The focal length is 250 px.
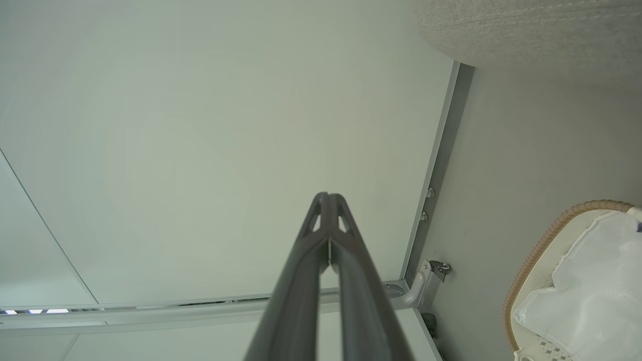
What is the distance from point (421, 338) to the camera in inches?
31.07

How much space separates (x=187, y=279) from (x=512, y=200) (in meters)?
1.025

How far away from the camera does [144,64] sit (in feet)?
1.833

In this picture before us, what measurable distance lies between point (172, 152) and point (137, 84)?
174mm

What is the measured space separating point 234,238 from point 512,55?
2.697ft

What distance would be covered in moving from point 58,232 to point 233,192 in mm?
572

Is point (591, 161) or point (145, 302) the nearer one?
point (591, 161)

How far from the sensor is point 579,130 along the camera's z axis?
0.399 meters

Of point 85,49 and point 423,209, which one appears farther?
point 423,209

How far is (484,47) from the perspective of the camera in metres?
0.252

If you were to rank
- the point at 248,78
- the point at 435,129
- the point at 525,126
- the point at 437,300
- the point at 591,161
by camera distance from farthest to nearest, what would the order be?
the point at 437,300, the point at 435,129, the point at 248,78, the point at 525,126, the point at 591,161

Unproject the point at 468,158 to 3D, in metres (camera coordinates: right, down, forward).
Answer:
(0.407, -0.115, 0.692)

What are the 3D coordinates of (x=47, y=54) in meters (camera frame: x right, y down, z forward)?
(-0.610, -0.324, 0.515)

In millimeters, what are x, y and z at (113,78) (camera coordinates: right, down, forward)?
(-483, -280, 561)

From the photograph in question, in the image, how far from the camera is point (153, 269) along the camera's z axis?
87.1 cm

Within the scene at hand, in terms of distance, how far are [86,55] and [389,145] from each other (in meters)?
0.767

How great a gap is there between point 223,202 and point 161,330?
54.8 centimetres

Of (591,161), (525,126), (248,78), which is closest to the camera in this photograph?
(591,161)

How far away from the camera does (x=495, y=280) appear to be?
0.605 m

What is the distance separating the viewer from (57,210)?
71.0 cm

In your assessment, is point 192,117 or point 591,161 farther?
point 192,117

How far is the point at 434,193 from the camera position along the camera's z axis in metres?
0.847

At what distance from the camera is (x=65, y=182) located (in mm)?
669
